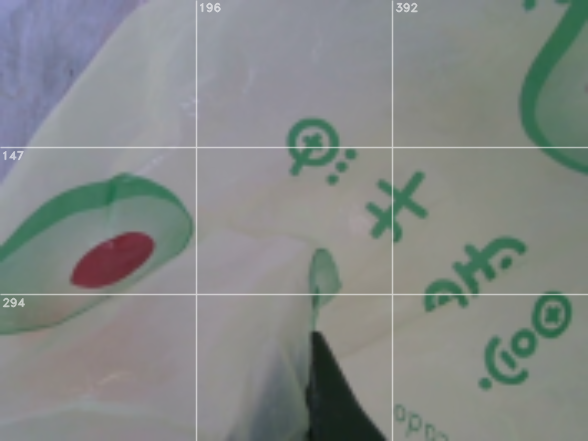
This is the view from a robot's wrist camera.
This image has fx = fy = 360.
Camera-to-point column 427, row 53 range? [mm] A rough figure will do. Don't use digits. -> two hundred four millimetres
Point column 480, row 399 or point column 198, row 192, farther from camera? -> point column 198, row 192
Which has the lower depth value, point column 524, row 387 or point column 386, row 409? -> point column 524, row 387
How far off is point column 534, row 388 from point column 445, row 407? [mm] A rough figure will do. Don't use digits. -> forty-four millimetres
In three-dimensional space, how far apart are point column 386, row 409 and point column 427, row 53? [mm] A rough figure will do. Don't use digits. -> two hundred three millimetres
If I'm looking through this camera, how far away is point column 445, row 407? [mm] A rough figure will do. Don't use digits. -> one hundred ninety millimetres
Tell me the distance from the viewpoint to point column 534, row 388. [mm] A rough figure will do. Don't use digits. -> one hundred seventy-three millimetres
